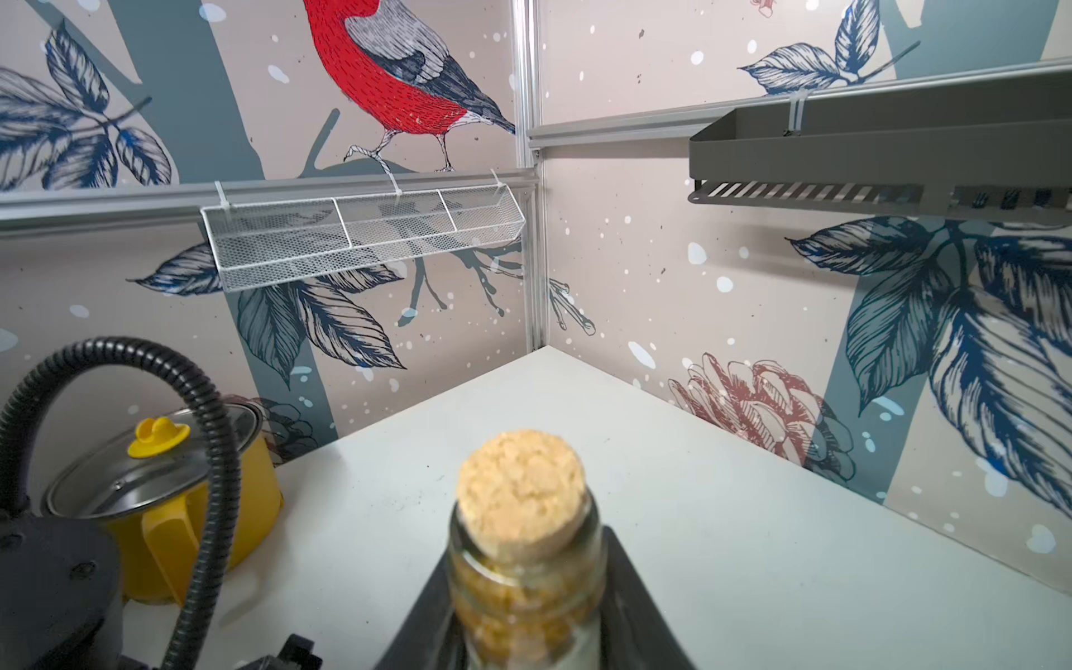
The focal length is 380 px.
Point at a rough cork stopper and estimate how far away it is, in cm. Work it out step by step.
Position in the image: (522, 494)
Opposite edges: (459, 506), (585, 486)
Apparent size = sqrt((585 - 459)**2 + (506 - 486)**2) = 128 px
Actual size ~ 2.3 cm
Depth = focal length * actual size / apparent size = 380 * 2.3 / 128 = 6.8 cm
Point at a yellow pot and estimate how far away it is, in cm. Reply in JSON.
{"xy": [135, 484], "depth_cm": 35.9}
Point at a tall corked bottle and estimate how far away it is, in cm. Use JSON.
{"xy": [526, 548], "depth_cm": 6.2}
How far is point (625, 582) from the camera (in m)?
0.073
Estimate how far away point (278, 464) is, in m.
0.615
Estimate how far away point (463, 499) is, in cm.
6.8
